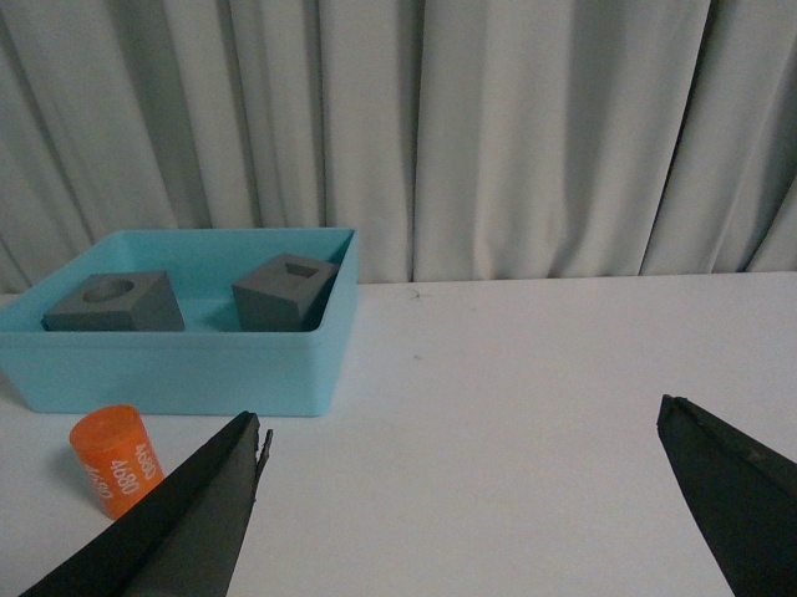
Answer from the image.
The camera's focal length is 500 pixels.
Input: How deep is the orange cylinder relative to the fingertips, in the gripper's pointing direction?
Output: 17.6 cm
Input: Estimate how far the orange cylinder sits to the left or right of the gripper tips.
Output: left by 21.4 cm
Input: I'm the arm. In my wrist camera, how far is the orange cylinder above or below where I'm pointing?
Output: down by 18.8 cm
